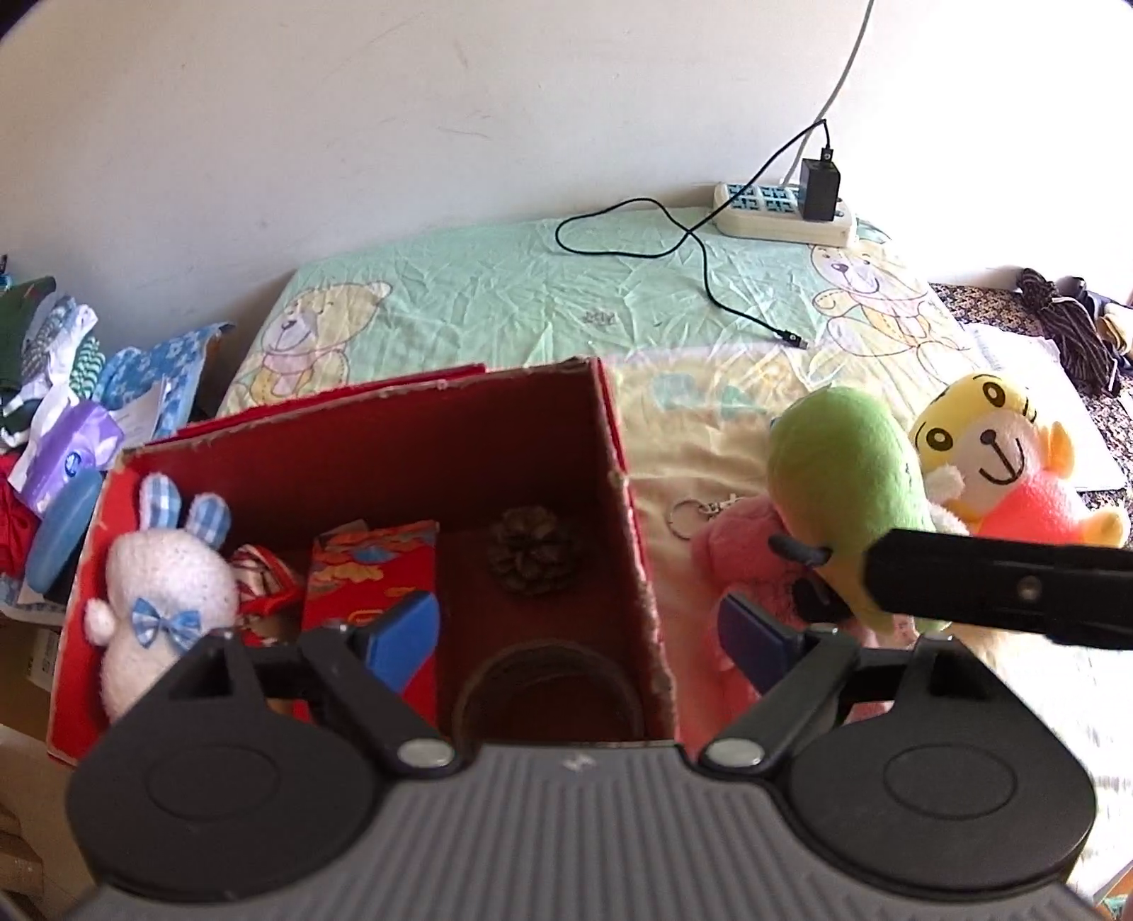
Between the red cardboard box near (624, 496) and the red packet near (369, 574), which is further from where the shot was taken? red packet
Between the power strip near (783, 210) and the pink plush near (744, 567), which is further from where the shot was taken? power strip
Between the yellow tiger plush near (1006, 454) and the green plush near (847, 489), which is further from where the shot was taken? yellow tiger plush
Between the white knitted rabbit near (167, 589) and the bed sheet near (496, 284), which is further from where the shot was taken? bed sheet
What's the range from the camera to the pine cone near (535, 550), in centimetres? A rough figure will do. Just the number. 28
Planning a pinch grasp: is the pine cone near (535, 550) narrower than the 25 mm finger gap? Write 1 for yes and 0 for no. 0
